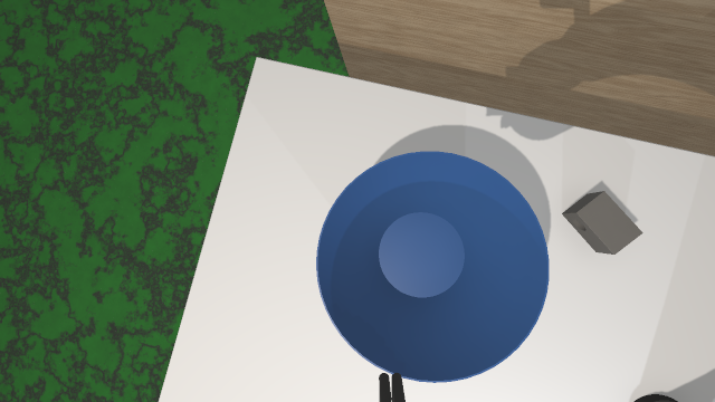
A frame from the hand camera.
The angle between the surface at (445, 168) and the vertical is 24 degrees.
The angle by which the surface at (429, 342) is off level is 64 degrees.
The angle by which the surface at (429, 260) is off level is 0 degrees.
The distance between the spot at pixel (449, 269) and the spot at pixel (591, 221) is 198 millimeters.
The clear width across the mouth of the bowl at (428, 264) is 255 millimeters.
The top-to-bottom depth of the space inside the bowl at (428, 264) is 134 millimeters.
